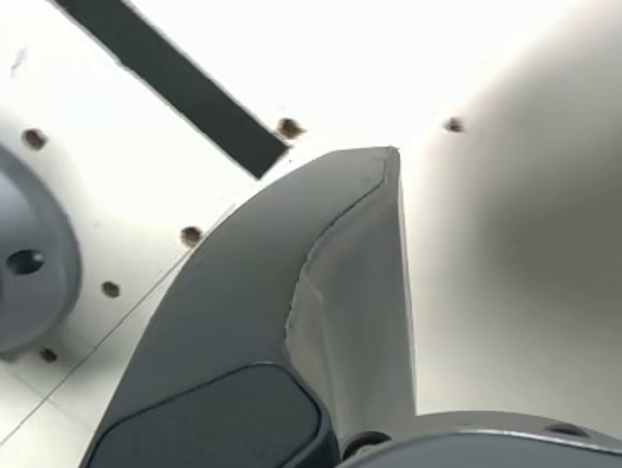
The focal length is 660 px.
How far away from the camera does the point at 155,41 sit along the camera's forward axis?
0.763 ft

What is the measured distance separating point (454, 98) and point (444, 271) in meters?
0.068

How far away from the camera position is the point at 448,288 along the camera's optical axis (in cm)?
25.1

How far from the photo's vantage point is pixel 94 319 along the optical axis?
306mm

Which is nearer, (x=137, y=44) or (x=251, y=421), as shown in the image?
(x=251, y=421)

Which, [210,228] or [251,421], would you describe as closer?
[251,421]

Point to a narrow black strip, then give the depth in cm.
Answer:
[94,2], 23.2 cm

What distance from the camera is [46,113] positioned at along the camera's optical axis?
0.850ft

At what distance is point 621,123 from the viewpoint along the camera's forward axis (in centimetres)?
20.3

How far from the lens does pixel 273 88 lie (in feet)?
0.753

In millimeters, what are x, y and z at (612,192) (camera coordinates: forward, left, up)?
(214, -103, 14)

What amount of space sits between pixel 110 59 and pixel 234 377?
0.636 ft

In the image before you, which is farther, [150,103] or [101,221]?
[101,221]

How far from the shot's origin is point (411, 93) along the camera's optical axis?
8.55 inches

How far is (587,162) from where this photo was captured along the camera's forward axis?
0.212 m

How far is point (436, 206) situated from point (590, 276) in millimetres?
63

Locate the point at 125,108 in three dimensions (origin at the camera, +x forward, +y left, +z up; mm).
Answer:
(249, 67, 46)
